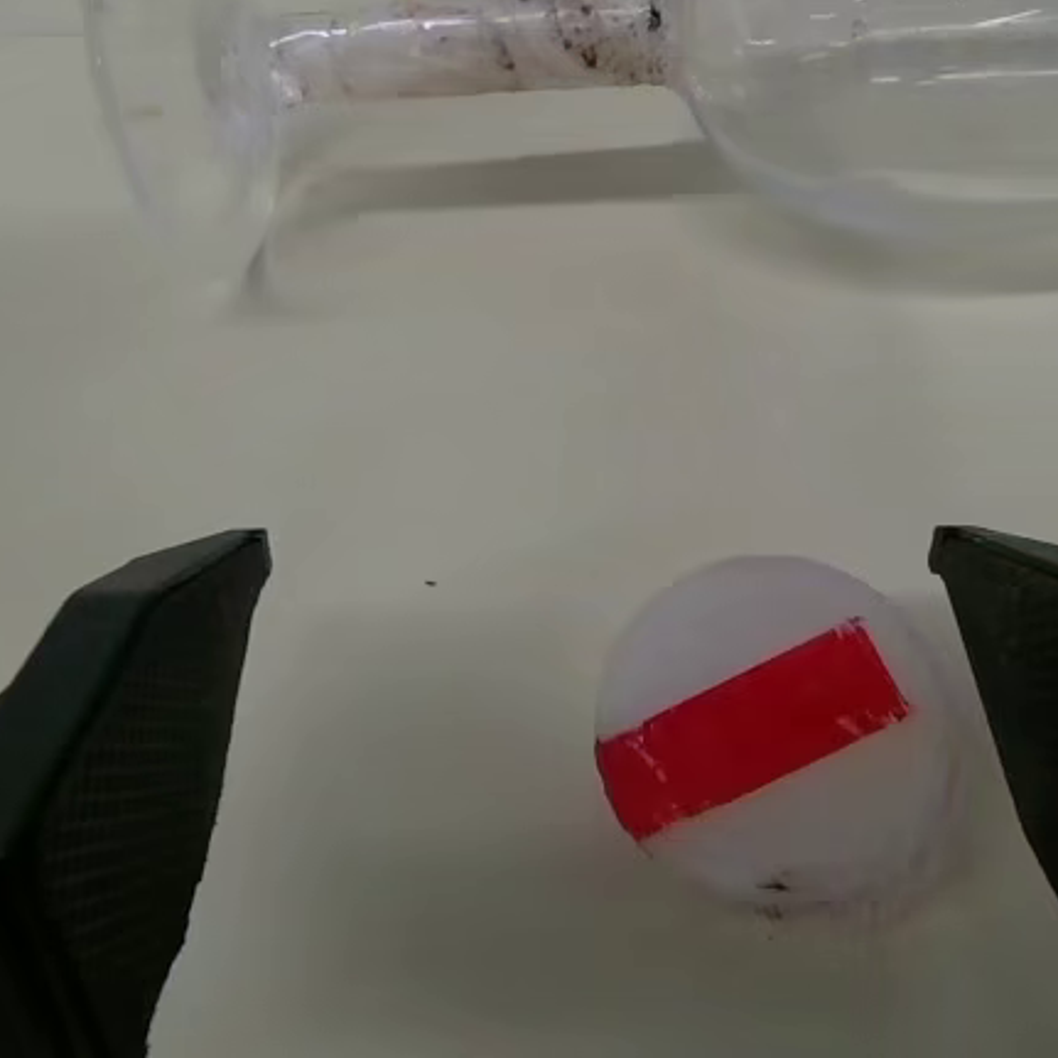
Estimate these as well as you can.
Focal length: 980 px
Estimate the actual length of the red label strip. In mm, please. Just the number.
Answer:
32
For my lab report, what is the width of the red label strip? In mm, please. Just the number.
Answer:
11
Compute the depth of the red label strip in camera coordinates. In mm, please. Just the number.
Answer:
100
